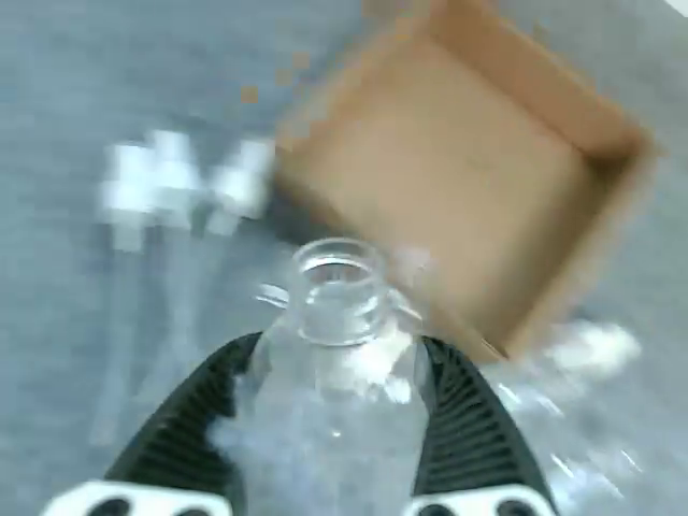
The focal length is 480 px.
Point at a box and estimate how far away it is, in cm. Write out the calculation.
Position in the image: (453, 144)
Edge pixels: (393, 251), (558, 62)
Size in the image = sqrt((558 - 393)^2 + (251 - 62)^2) = 251 px
Actual size: about 13.8 cm
Distance from the camera = focal length * actual size / size in the image = 480 * 13.8 / 251 = 26.4 cm
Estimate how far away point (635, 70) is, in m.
0.324
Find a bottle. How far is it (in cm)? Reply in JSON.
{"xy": [338, 378], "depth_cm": 10.0}
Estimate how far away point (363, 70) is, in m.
0.255
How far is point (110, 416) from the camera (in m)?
0.226
